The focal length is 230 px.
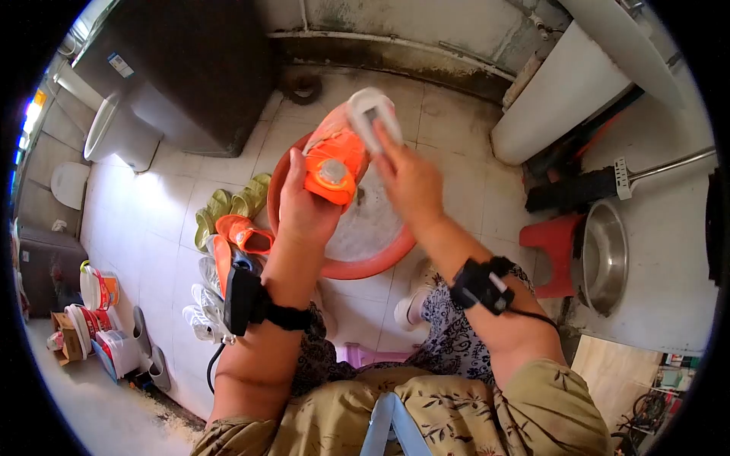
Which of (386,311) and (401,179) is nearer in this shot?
(401,179)

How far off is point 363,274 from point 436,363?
350mm

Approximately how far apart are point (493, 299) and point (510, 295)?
21mm

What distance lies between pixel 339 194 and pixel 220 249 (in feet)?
2.11

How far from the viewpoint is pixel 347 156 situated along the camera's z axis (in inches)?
11.35

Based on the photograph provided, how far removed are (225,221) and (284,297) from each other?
58.8 cm

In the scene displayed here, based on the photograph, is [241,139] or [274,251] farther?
[241,139]

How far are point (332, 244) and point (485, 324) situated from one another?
51.0 cm

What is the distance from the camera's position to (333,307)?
740 millimetres

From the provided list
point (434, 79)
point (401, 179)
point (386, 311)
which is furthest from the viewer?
point (434, 79)

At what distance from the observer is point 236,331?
196mm

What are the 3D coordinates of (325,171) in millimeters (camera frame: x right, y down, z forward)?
(-49, -63, 258)

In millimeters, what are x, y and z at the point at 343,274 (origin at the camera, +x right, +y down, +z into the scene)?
(-72, 133, 641)

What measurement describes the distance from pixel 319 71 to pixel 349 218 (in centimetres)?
72.2

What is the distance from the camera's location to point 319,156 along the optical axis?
0.27 metres

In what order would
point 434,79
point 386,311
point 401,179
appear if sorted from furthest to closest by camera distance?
point 434,79 > point 386,311 > point 401,179

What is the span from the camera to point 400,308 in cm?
70.2

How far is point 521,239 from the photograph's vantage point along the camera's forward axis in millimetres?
817

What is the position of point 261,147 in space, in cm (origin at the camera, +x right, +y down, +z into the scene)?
(-42.8, -31.9, 82.6)

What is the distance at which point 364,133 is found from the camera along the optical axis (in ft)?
0.96

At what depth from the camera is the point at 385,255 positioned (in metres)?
0.70

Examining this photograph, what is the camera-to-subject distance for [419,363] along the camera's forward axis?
0.39 meters
